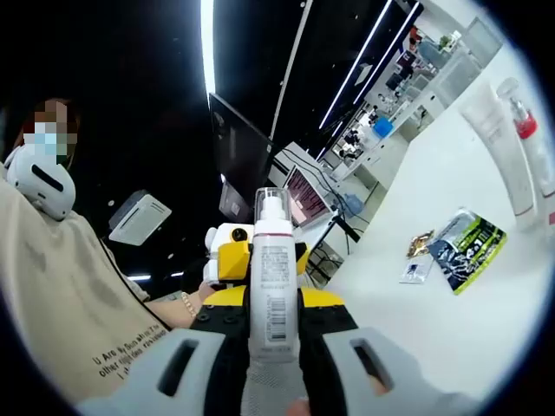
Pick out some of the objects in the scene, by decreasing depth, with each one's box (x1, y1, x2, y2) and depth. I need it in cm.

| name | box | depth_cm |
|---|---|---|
| black monitor | [386, 74, 403, 91] | 327.1 |
| blue bin | [374, 117, 393, 139] | 229.0 |
| laptop | [284, 166, 333, 228] | 77.9 |
| black monitor | [210, 94, 271, 207] | 68.9 |
| gold foil wrapper | [407, 230, 434, 258] | 29.5 |
| white squeeze tube | [249, 188, 297, 362] | 10.0 |

